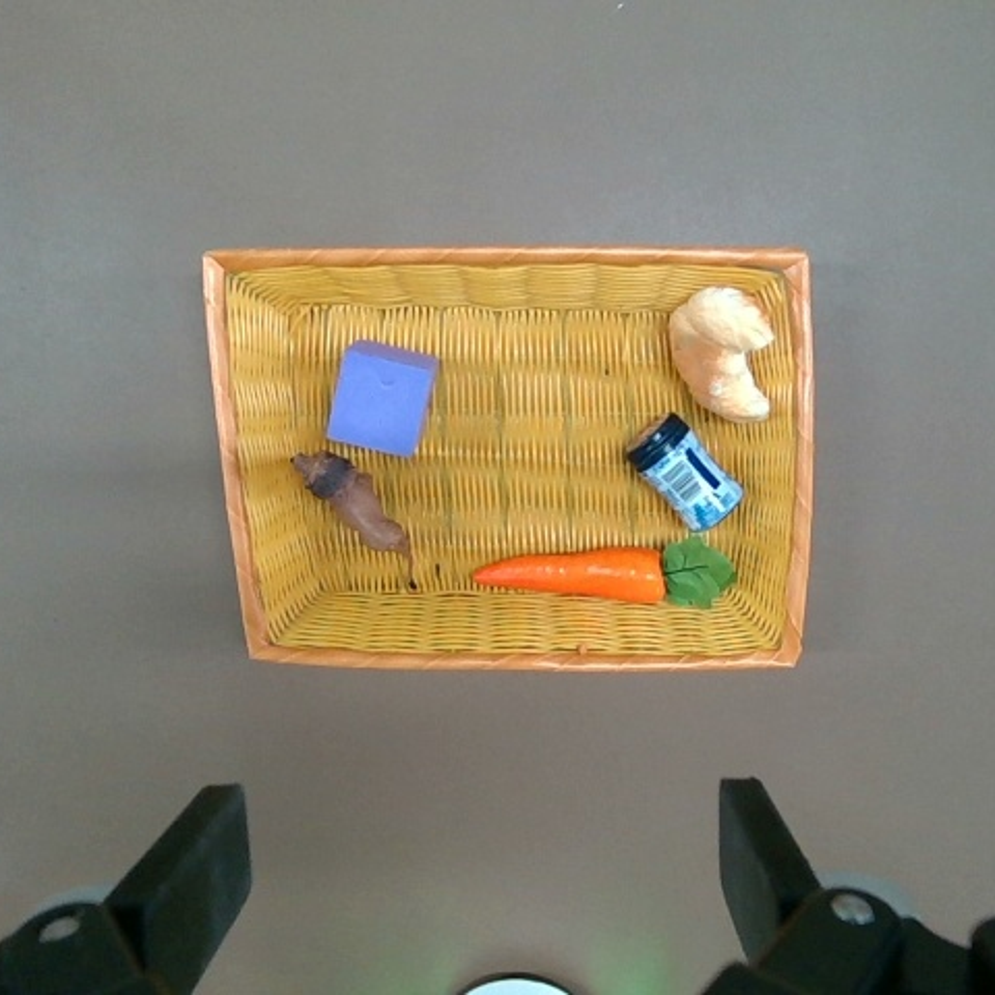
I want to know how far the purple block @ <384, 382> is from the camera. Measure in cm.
52.7 centimeters
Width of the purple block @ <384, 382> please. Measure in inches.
2.5 inches
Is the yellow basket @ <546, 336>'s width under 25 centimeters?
no
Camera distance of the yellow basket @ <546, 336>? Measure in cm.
58.0 centimeters
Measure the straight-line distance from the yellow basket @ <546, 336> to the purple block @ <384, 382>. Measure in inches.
4.9 inches
